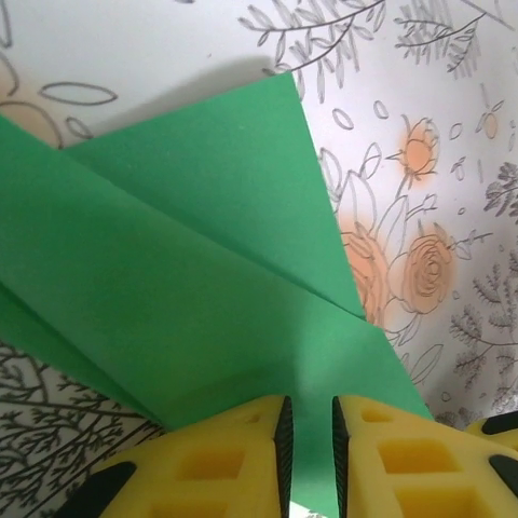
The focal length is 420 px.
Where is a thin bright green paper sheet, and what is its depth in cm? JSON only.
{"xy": [190, 324], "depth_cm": 7.8}
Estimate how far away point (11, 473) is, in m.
0.07
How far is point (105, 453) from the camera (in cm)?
7.5
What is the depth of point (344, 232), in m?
0.11
